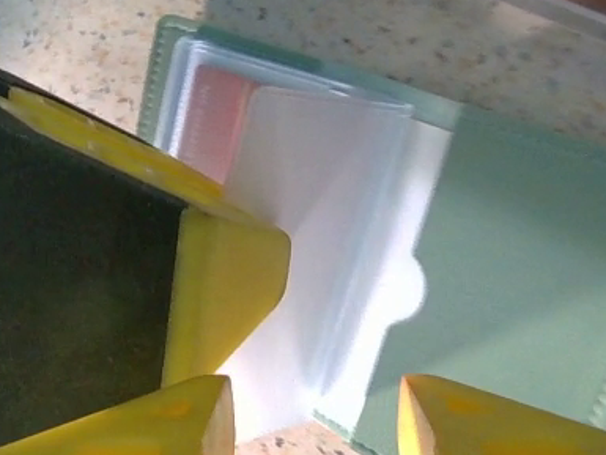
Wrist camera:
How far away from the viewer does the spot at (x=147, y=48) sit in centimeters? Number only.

20.5

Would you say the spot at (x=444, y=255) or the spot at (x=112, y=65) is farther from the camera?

spot at (x=112, y=65)

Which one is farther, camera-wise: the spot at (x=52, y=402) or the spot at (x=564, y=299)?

spot at (x=564, y=299)

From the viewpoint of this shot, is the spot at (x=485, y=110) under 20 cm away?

Yes

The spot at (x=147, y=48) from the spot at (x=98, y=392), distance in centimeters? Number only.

13.9

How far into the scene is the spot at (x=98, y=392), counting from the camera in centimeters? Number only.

9.8

